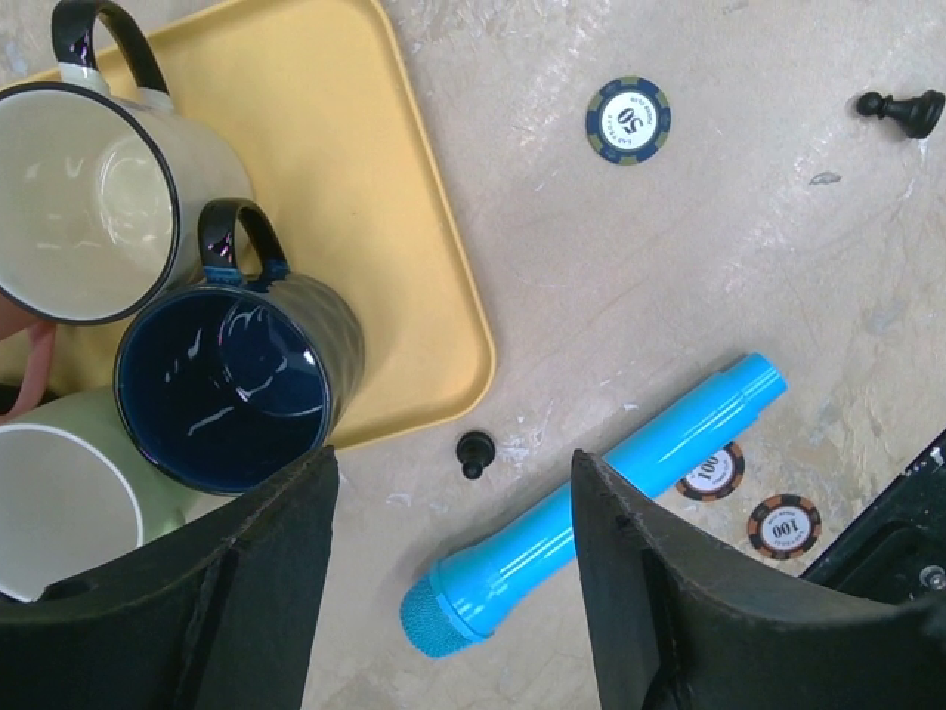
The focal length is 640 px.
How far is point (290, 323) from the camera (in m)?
0.248
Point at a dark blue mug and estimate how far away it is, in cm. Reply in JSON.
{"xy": [240, 355], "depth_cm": 32.2}
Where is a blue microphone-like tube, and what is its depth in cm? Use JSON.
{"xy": [453, 610], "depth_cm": 32.2}
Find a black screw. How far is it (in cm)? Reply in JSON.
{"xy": [475, 447], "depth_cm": 33.9}
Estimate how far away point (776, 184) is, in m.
0.307
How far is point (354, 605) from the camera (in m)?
0.377
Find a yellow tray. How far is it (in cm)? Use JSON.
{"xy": [283, 67], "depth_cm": 30.0}
